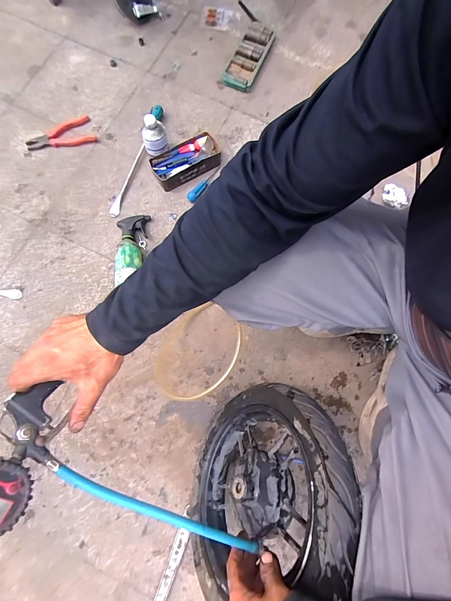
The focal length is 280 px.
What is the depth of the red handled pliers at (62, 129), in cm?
80.5
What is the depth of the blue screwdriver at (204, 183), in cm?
79.5
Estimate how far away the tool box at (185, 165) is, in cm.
79.4
